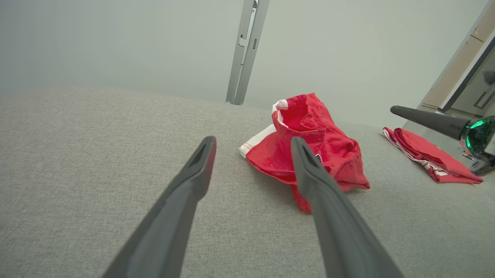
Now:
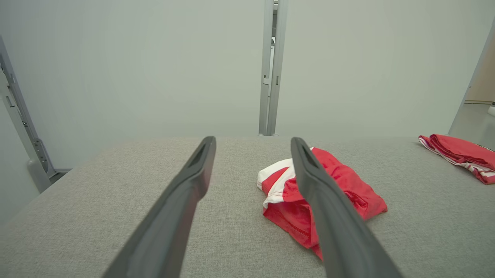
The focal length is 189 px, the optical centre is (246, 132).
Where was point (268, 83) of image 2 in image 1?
[245, 45]
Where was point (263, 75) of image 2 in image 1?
[240, 35]
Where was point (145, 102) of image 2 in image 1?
[89, 40]
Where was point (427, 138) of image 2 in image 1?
[391, 131]
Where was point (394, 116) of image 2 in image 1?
[360, 104]
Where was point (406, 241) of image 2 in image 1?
hidden
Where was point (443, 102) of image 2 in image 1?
[405, 99]
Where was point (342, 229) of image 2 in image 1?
on the gripper
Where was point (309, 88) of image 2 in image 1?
[288, 60]
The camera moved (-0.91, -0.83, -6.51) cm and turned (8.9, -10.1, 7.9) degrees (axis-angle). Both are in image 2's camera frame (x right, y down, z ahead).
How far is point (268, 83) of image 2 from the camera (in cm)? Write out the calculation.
Match in image 1: (245, 45)
Lens distortion: small
With the camera's turn undone = (245, 45) rotated by (-8.9, 10.1, -7.9) degrees = (268, 76)
Disparity in y = 76 - 83 = -7 px, too small to triangulate
Estimated depth ≈ 79.2 cm
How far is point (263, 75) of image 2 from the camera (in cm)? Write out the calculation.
Match in image 1: (240, 35)
Lens distortion: small
With the camera's turn undone = (240, 35) rotated by (-8.9, 10.1, -7.9) degrees = (262, 69)
Disparity in y = 69 - 75 = -6 px, too small to triangulate
Estimated depth ≈ 77.9 cm
